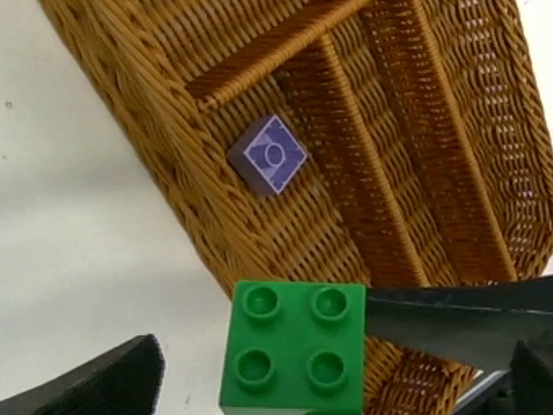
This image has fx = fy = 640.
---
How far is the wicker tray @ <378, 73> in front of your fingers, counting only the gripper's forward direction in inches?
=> around 11.9 inches
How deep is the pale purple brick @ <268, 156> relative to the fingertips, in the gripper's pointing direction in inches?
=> around 7.7 inches
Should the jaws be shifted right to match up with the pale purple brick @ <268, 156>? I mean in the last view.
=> no
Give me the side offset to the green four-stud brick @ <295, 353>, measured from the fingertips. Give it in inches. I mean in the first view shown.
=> left: 0.4 inches
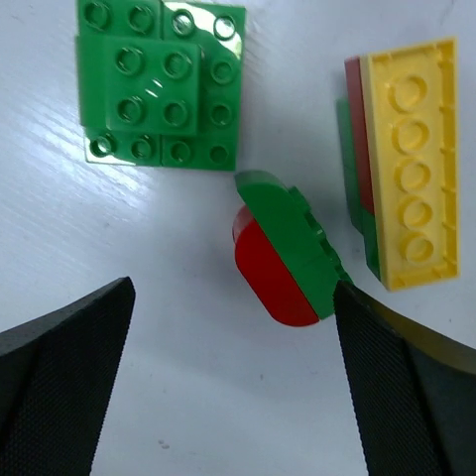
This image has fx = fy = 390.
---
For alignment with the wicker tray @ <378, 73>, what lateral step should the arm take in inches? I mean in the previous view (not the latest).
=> right: 0.6 inches
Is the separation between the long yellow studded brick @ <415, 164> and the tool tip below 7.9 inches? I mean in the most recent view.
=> yes
